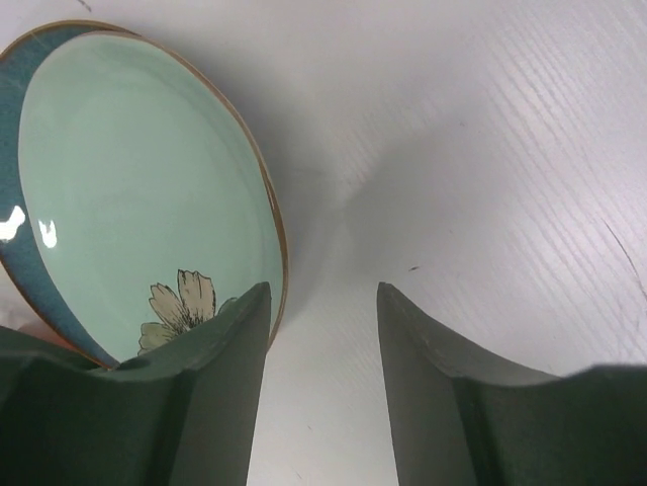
<question>If you swept your gaze across the photo from one side edge to the other, which edge, left or right, should you start from to reach the mint plate at 142,192 as late as possible?</question>
<answer>right</answer>
<question>Pushing it toward the image centre, which direction does the blue plate at 12,122 go: right or left?</question>
<answer>right</answer>
